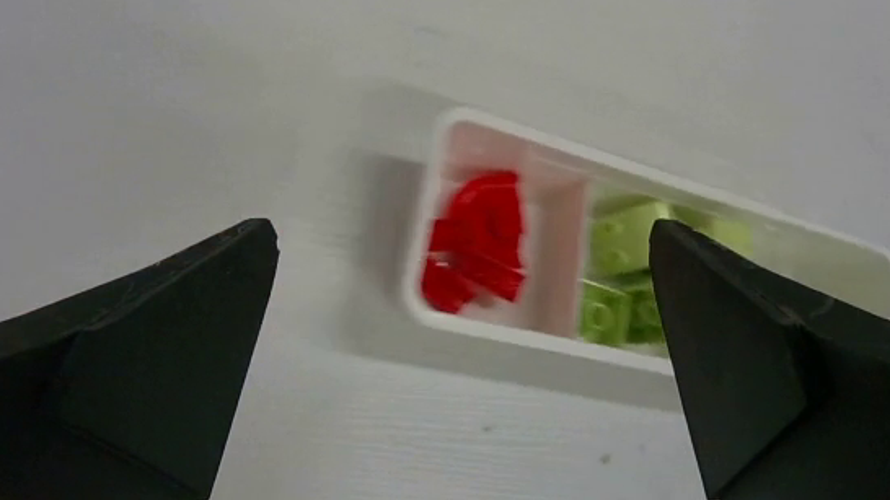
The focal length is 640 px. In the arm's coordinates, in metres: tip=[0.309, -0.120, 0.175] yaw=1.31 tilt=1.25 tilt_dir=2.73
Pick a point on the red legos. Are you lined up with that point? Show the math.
Red legos: at (480, 246)
Spot straight below the gripper: (338, 310)
Error right in the picture ≈ 0.062 m
Error up in the picture ≈ 0.031 m
Picture right, in the arm's axes = (cos(yaw), sin(yaw)) = (cos(1.31), sin(1.31)) = (0.258, 0.966)
Picture up, in the arm's axes = (-sin(yaw), cos(yaw)) = (-0.966, 0.258)
Move = error right * picture right + error up * picture up = 0.062 * (0.258, 0.966) + 0.031 * (-0.966, 0.258) = (-0.014, 0.068) m
Goal = tip + move = (0.309, -0.120) + (-0.014, 0.068) = (0.295, -0.052) m
Distance to move = sqrt((-0.014)^2 + 0.068^2) = 0.069 m
Lined up (within 0.02 m)? 0.069 >= 0.02, so no
